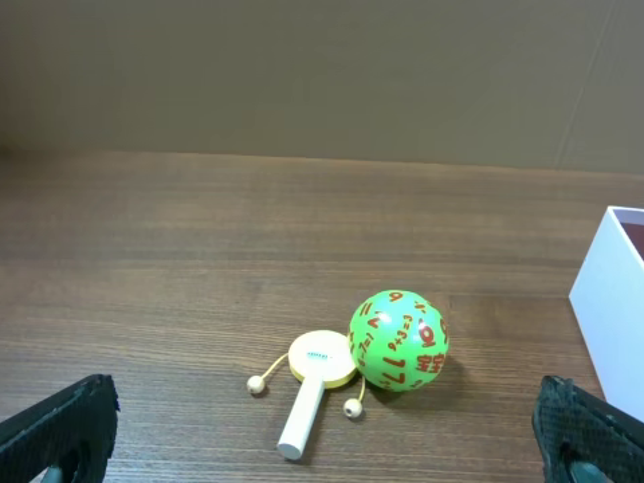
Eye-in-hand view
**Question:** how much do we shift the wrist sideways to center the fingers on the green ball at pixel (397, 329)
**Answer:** 1.7 in to the right.

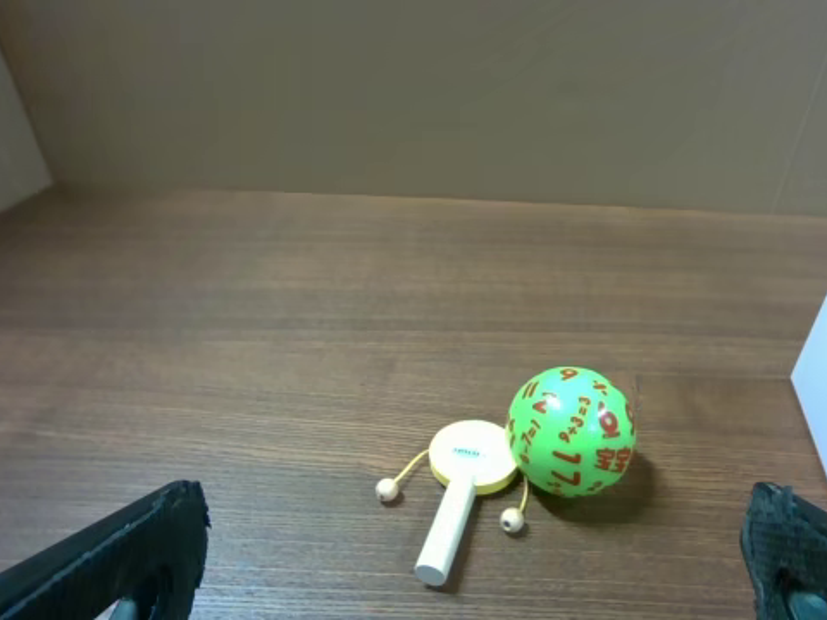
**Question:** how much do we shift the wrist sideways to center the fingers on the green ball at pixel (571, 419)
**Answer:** 1.7 in to the right.

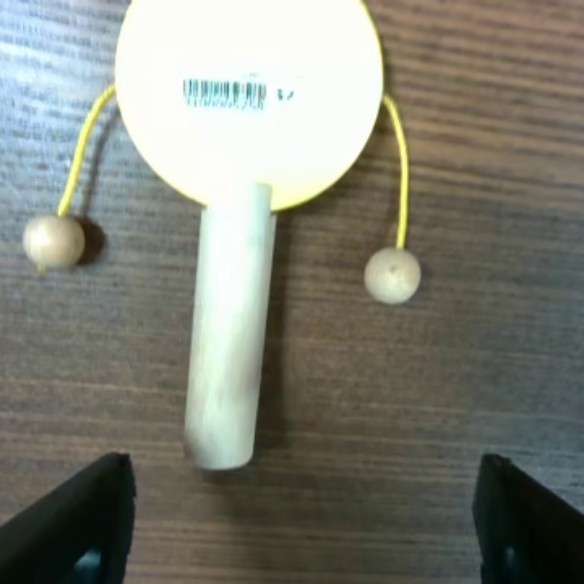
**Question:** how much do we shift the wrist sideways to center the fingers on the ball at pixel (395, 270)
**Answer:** 0.8 in to the right.

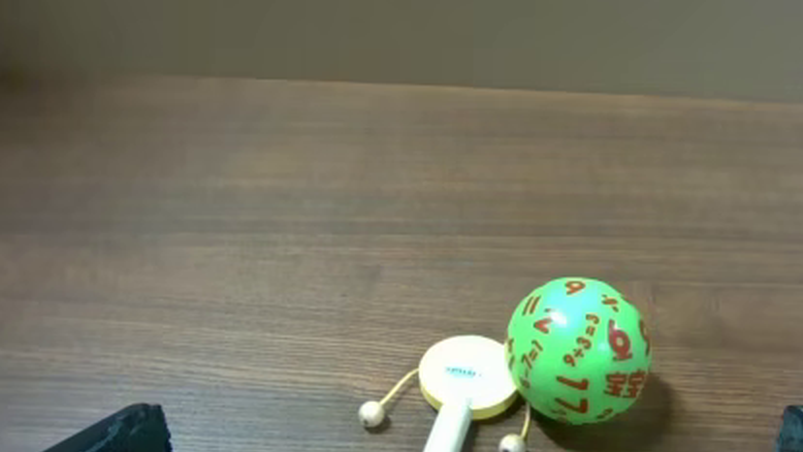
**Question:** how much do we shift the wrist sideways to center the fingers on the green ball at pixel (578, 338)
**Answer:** 1.7 in to the right.

